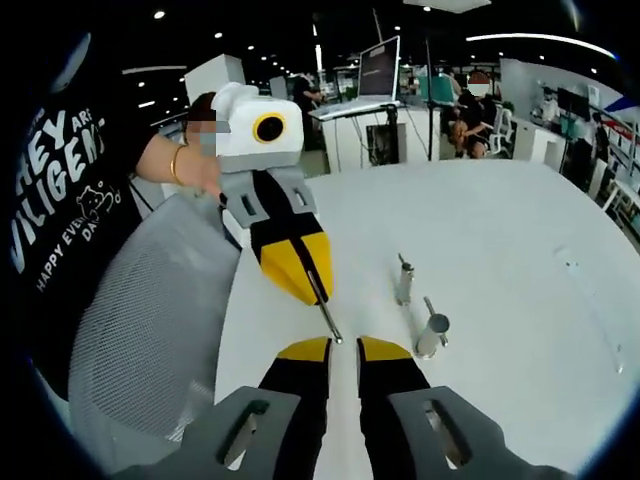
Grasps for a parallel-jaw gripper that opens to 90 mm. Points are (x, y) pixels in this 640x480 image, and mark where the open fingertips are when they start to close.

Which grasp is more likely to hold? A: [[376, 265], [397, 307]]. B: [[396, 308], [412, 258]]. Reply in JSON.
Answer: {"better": "B", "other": "slips"}

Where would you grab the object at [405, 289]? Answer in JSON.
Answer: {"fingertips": [[382, 289], [419, 275]]}

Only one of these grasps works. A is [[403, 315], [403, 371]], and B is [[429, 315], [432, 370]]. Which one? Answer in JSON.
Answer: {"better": "B", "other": "slips"}

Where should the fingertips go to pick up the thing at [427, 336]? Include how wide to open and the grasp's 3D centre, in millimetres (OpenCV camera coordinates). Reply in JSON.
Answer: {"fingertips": [[414, 351], [449, 330]], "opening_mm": 40, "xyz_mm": [91, 89, 164]}

